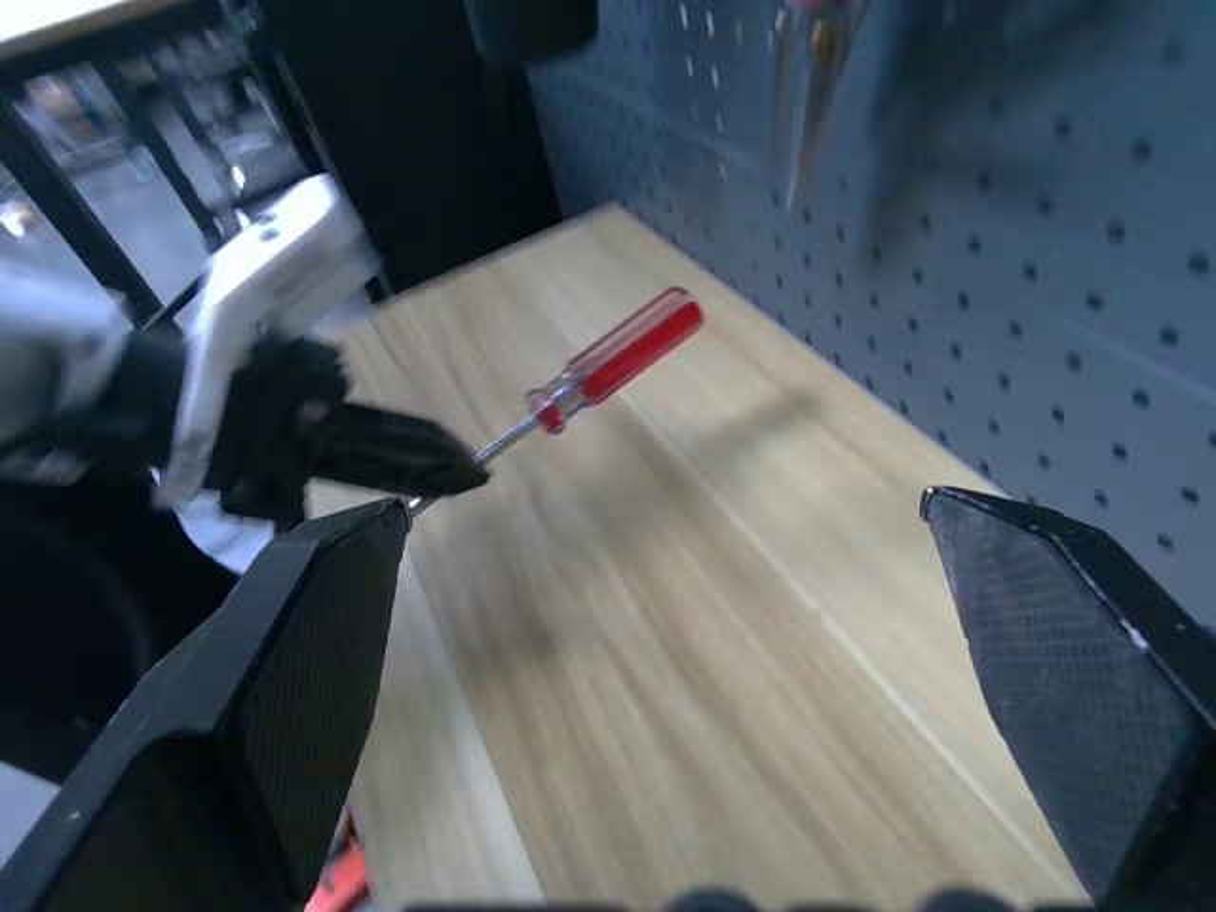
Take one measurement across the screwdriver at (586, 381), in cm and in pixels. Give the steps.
True span ≈ 2.3 cm
Edge pixels: (570, 360), (601, 401)
Span in the image = sqrt((601 - 570)^2 + (401 - 360)^2) = 51 px
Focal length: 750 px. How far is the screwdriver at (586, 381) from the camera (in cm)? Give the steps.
Distance = focal length * true span / span in the image = 750 * 2.3 / 51 = 33.8 cm
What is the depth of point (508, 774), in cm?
27.9
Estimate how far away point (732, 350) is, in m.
0.428
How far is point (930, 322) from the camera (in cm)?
31.6
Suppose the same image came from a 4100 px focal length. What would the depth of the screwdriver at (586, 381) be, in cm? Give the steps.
Distance = focal length * true span / span in the image = 4100 * 2.3 / 51 = 184.9 cm
